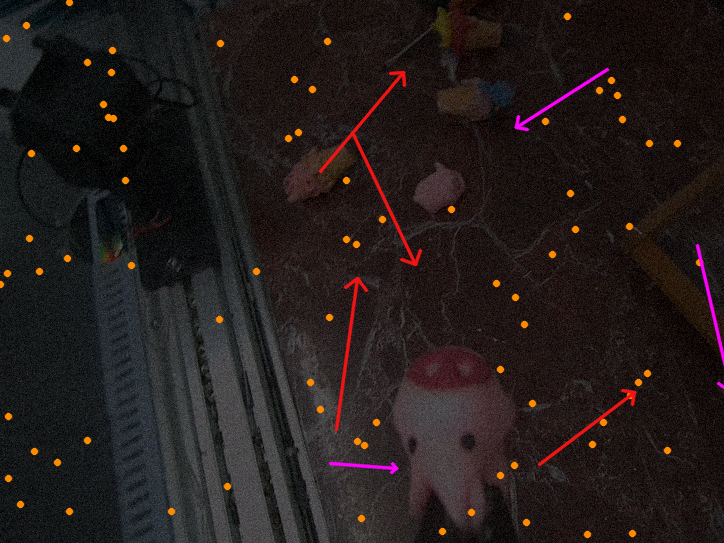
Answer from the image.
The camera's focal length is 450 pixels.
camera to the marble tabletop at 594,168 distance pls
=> 37.8 centimeters.
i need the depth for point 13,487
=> 44.4 centimeters.
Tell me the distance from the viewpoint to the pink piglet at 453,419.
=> 8.3 centimeters.
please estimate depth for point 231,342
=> 43.5 centimeters.
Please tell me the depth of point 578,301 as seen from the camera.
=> 34.5 centimeters.
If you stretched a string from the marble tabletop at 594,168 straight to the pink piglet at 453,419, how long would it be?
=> 37.3 centimeters.
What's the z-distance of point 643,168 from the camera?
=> 36.3 centimeters.
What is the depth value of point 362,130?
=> 47.3 centimeters.
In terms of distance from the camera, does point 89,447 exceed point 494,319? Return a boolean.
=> True
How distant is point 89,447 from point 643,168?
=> 52.7 centimeters.
